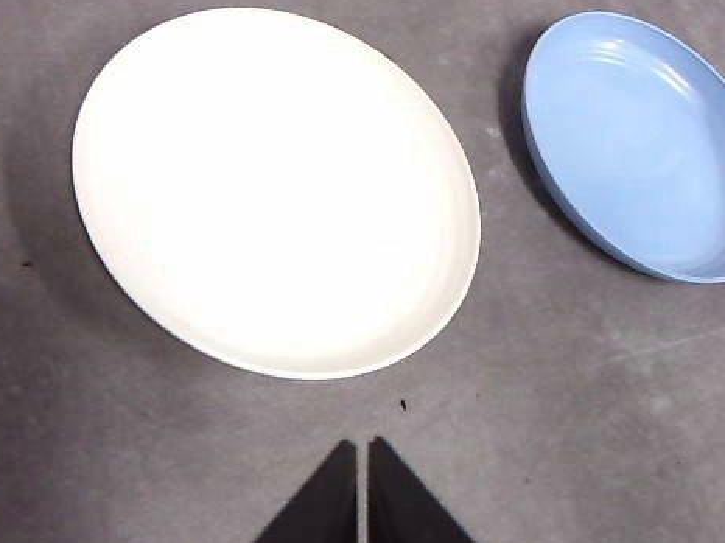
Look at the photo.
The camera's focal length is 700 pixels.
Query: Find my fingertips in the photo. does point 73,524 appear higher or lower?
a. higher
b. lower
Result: b
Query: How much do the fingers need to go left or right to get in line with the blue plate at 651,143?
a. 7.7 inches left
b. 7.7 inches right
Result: b
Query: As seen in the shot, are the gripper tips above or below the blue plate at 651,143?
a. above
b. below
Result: b
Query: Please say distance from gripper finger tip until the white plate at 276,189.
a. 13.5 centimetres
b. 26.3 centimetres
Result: b
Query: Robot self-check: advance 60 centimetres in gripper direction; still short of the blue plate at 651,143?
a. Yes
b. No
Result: b
